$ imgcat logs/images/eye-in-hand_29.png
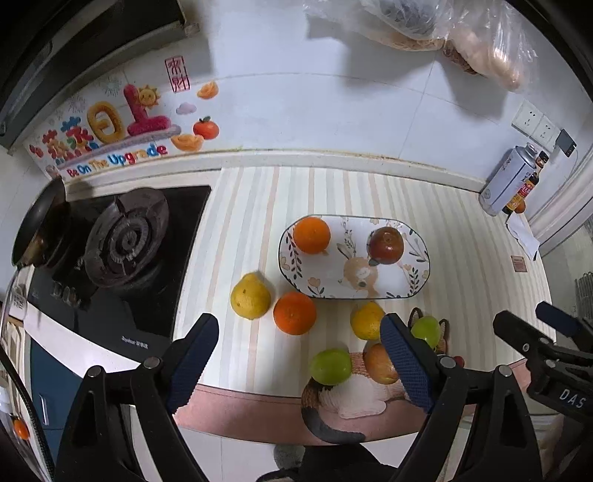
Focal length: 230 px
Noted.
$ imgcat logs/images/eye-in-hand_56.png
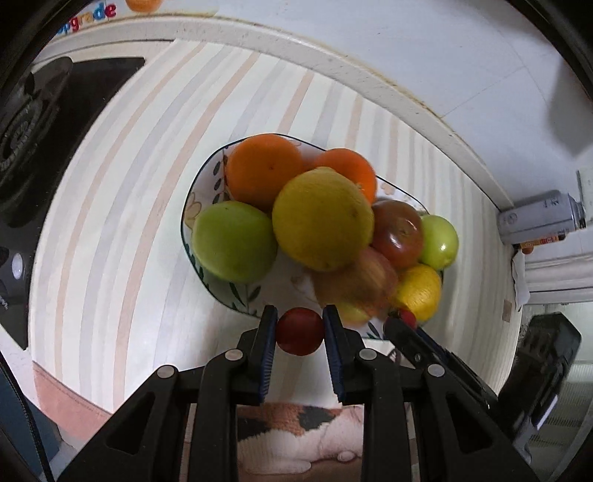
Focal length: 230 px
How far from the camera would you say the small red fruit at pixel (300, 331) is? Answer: The depth is 0.103 meters.
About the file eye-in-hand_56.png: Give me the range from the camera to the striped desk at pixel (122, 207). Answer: Around 0.159 meters.
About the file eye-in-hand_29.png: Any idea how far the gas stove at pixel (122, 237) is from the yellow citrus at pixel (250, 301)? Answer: They're about 0.353 meters apart.
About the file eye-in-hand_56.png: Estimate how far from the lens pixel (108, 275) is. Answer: Depth: 0.149 meters.
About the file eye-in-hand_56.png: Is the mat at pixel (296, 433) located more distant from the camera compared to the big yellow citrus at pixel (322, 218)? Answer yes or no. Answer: yes
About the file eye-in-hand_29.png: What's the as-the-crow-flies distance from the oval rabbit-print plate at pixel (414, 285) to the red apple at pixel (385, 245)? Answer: My estimate is 0.095 meters.
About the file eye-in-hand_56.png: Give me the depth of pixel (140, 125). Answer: Maybe 0.169 meters.
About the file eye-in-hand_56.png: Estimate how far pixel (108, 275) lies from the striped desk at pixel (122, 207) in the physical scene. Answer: About 0.063 meters, straight-line.
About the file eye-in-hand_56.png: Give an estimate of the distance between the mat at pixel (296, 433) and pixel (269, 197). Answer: Looks like 0.231 meters.
